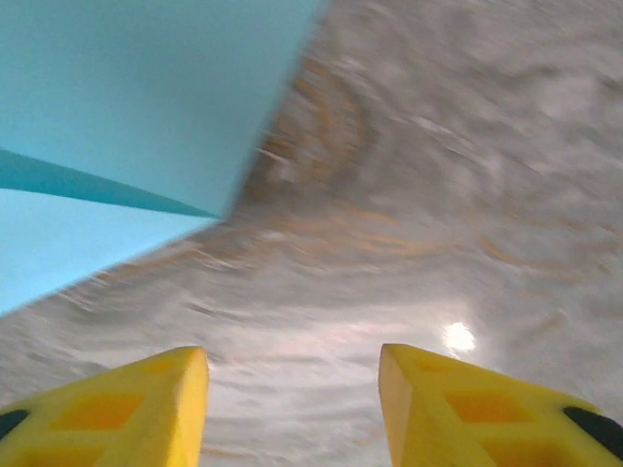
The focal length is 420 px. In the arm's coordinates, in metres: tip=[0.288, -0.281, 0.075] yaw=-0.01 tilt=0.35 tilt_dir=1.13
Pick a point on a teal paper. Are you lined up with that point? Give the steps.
Teal paper: pixel (109, 84)
Going straight down, the gripper lands at: (266, 288)
Gap right in the image ≈ -0.049 m
Gap up in the image ≈ 0.071 m
Image right, in the arm's axes = (cos(yaw), sin(yaw)) = (cos(-0.01), sin(-0.01)) = (1.000, -0.010)
Image up, in the arm's axes = (-sin(yaw), cos(yaw)) = (0.010, 1.000)
Move = gap right × image right + gap up × image up = -0.049 × (1.000, -0.010) + 0.071 × (0.010, 1.000) = (-0.048, 0.071) m
Target = tip + move = (0.288, -0.281) + (-0.048, 0.071) = (0.240, -0.210) m
Length of the move = √((-0.048)² + 0.071²) = 0.086 m
Lined up (within 0.02 m)? 0.086 ≥ 0.02, so no
